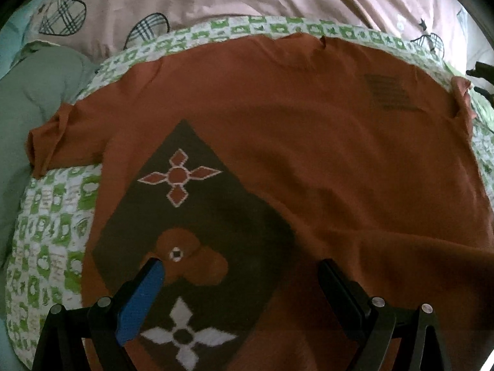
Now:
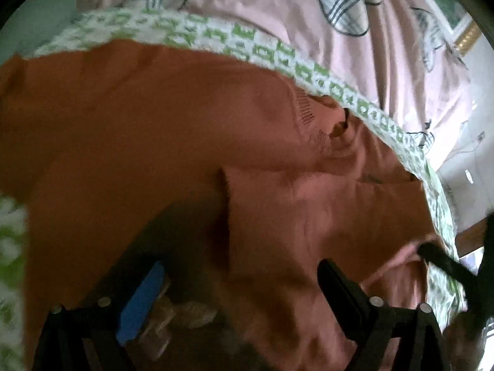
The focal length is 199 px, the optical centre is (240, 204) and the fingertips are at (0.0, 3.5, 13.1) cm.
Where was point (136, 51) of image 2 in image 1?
[150, 67]
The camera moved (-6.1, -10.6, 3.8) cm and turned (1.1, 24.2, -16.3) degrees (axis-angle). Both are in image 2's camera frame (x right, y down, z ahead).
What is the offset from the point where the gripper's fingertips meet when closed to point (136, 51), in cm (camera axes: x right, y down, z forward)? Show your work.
Match in image 1: (150, 67)
Lens distortion: too large to triangulate
Estimated depth ≈ 14.5 cm
Right of the camera ≈ -11.3 cm
Down from the camera ≈ -16.5 cm
Offset = (right, down, depth) - fingertips = (-11.3, -16.5, 14.5) - (0.0, 3.5, 13.1) = (-11.3, -20.0, 1.4) cm
Is that point where the fingertips would close? no
